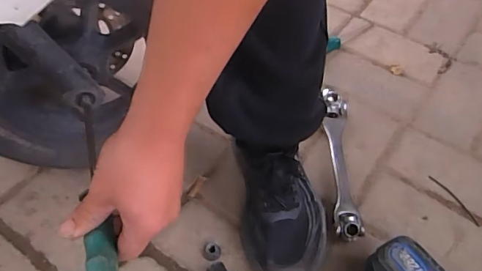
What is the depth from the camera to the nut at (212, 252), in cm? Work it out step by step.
Opposite edges: (211, 241), (211, 261)
Actual span across the line of sight ≈ 2.5 cm
Apparent span = 261 − 241 = 20 px
Focal length ≈ 440 px
Depth = focal length × actual span ÷ apparent span = 440 × 2.5 ÷ 20 = 55.0 cm
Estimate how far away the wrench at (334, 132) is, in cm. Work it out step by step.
Opposite edges: (329, 87), (351, 241)
Actual span across the line of sight ≈ 22.6 cm
Apparent span = √((351 − 329)² + (241 − 87)²) = 156 px
Depth = focal length × actual span ÷ apparent span = 440 × 22.6 ÷ 156 = 63.7 cm
